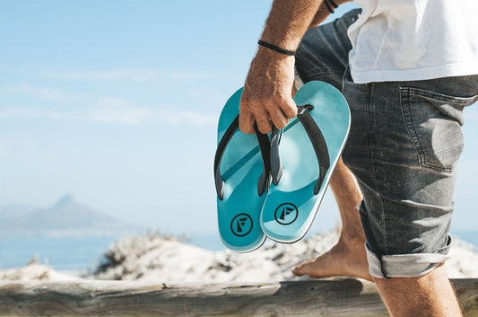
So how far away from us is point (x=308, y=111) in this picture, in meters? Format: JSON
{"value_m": 1.38}

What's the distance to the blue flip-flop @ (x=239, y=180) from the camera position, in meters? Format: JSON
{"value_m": 1.42}

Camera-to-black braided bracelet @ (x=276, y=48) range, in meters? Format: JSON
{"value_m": 1.23}

